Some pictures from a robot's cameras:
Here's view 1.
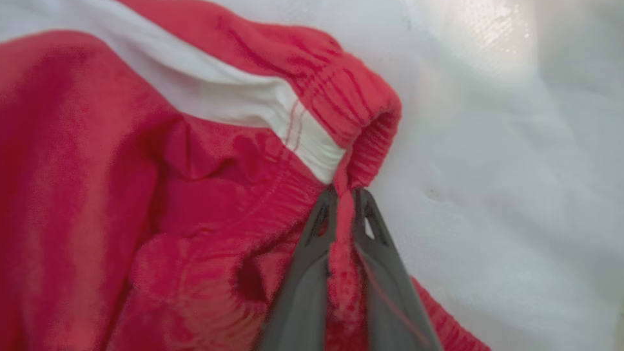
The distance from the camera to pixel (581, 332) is 10.2 cm.
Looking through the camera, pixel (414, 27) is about 10.2 cm away.
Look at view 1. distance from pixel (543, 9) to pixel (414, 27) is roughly 3.9 cm
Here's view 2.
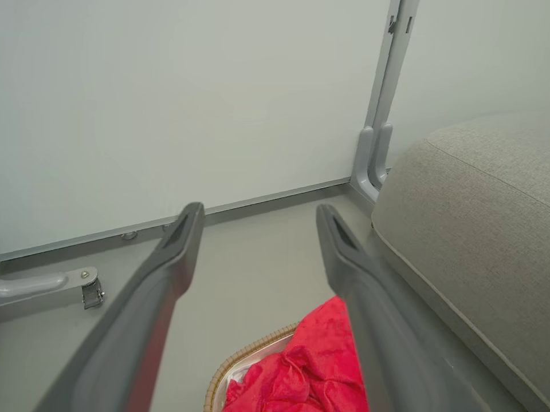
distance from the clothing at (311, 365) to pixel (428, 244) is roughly 28.6 cm
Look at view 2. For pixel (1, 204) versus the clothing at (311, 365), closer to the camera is the clothing at (311, 365).
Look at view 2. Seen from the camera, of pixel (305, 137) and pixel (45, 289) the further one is pixel (305, 137).
